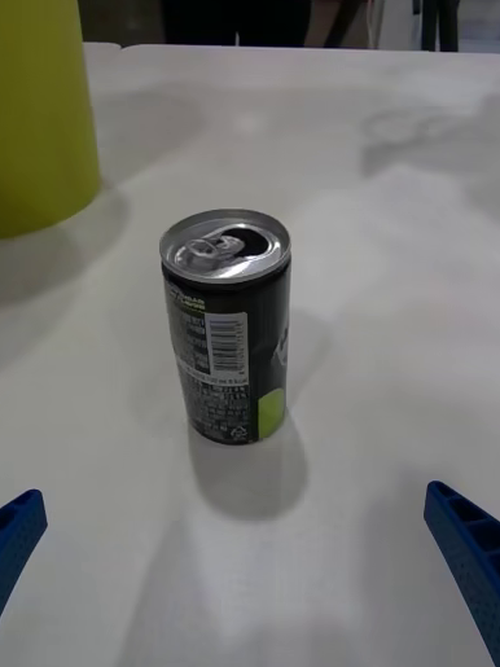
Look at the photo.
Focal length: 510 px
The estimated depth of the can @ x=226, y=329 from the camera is 19.8 centimeters.
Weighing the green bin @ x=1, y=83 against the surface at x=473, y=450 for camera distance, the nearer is the surface at x=473, y=450.
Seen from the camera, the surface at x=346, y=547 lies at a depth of 21.4 centimeters.
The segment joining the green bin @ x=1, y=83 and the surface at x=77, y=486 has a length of 27.1 centimeters.
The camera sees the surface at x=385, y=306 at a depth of 33.5 centimeters.
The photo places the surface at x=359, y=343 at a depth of 30.9 centimeters.
